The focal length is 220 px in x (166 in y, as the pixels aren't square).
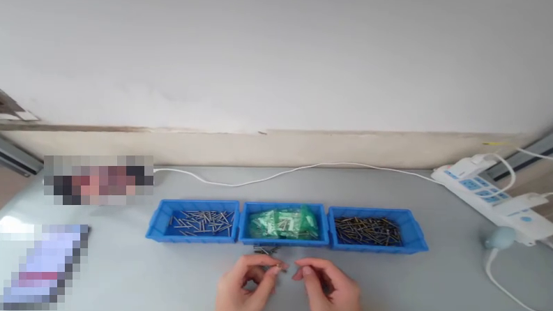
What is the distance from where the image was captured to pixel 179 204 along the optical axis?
396mm

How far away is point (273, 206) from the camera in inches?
15.42

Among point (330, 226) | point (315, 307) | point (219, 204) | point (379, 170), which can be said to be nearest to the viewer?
point (315, 307)

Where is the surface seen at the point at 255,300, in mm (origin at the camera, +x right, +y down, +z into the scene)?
(-26, 239, 233)

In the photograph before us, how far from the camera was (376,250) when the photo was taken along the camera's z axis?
340mm

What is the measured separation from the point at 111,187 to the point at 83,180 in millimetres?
45

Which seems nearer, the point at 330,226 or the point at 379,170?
the point at 330,226

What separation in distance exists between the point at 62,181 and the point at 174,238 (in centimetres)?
23.9

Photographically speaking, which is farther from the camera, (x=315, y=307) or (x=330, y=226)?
(x=330, y=226)

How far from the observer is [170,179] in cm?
48.1

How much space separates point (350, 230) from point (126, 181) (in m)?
0.455

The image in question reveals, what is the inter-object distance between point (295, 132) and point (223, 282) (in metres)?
0.362

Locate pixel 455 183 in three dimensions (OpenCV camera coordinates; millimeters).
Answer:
(396, 86, 494)

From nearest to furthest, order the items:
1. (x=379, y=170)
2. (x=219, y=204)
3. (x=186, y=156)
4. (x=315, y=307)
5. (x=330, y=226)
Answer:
(x=315, y=307)
(x=330, y=226)
(x=219, y=204)
(x=186, y=156)
(x=379, y=170)

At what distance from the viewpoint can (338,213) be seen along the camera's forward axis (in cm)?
39.0

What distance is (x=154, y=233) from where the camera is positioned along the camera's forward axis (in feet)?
1.095

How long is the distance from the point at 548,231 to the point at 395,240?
286 millimetres

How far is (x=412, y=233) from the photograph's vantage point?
0.359 m

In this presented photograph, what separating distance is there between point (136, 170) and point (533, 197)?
0.742m

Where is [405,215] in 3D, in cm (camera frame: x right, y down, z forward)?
(23.3, 14.4, 38.5)

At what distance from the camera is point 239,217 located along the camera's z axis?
357mm

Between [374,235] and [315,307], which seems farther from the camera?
[374,235]

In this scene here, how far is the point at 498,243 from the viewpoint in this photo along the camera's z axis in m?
0.354
